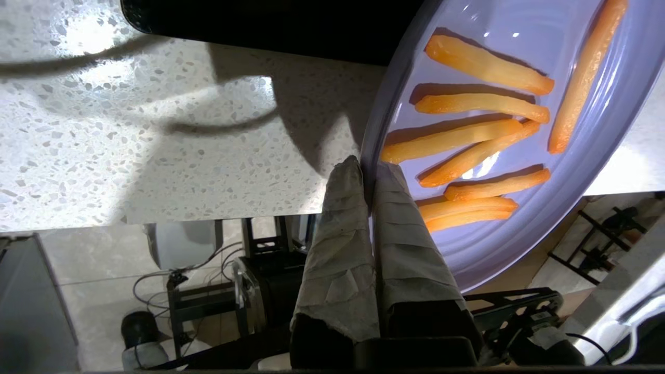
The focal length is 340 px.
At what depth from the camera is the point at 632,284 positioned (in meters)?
0.534

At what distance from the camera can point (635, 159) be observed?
0.340 meters

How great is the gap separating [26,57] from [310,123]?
0.119m

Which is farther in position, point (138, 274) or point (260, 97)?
point (138, 274)

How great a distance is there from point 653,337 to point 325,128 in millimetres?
940

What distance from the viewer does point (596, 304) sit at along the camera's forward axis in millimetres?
579

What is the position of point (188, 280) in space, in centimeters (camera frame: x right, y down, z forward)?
(-56.9, 35.7, 132.2)

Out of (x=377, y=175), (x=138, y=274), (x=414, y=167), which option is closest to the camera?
(x=377, y=175)

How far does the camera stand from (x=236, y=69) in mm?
154

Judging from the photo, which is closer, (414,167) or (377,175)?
(377,175)

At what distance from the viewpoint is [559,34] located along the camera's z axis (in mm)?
165

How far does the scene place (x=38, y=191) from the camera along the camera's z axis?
155 millimetres

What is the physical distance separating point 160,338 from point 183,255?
712 millimetres

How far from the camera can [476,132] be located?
0.172 m

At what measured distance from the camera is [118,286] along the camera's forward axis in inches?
49.90

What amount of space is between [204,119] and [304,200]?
3.07 inches

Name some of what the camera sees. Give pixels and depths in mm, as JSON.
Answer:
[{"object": "plate", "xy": [519, 244], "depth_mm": 224}]

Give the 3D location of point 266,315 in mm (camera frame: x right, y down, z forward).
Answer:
(-91, 172, 462)
